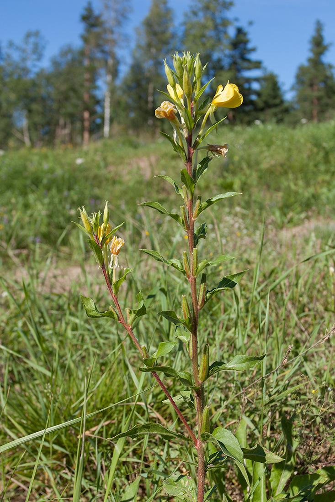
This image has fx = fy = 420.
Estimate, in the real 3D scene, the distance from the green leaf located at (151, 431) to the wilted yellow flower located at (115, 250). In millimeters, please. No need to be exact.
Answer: 139
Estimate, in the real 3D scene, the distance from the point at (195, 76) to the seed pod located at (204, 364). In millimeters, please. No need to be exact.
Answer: 216
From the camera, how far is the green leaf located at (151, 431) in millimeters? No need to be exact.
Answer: 316
